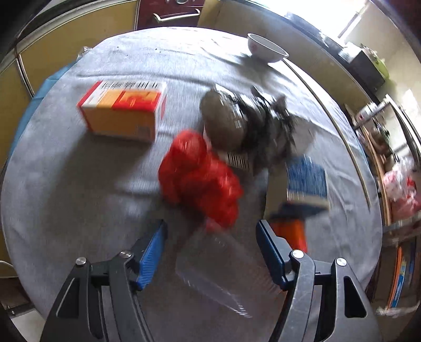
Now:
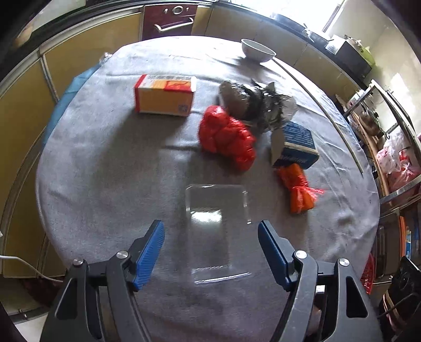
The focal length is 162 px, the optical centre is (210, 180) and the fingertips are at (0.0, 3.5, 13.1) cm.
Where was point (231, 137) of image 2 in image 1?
[202, 189]
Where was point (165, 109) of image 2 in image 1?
[122, 132]
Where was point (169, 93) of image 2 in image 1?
[120, 112]
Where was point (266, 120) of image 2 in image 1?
[266, 155]
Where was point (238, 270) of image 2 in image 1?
out of view
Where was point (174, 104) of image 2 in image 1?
[133, 126]
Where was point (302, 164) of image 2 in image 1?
[305, 214]
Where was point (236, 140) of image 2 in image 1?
[209, 194]
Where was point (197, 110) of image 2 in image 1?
[169, 129]
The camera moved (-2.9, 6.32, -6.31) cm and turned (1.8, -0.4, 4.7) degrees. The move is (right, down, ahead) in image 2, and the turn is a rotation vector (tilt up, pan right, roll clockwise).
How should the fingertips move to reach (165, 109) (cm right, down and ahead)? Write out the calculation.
Same point in image 1: (122, 132)
Lens distortion: too large to triangulate
Depth by eye ≈ 20.5 cm
Right of the camera ≈ -6.3 cm
Down from the camera ≈ -10.0 cm
From the fingertips = (right, down, depth) − fingertips = (-6.3, -10.0, 20.5) − (0.0, 3.5, 13.1) = (-6.3, -13.5, 7.4) cm
Between the fingers? no
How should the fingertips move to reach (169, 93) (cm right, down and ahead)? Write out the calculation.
Same point in image 1: (120, 112)
Lens distortion: too large to triangulate
Depth by eye ≈ 18.1 cm
Right of the camera ≈ -5.2 cm
Down from the camera ≈ -11.2 cm
From the fingertips = (right, down, depth) − fingertips = (-5.2, -11.2, 18.1) − (0.0, 3.5, 13.1) = (-5.2, -14.7, 5.0) cm
Between the fingers? no
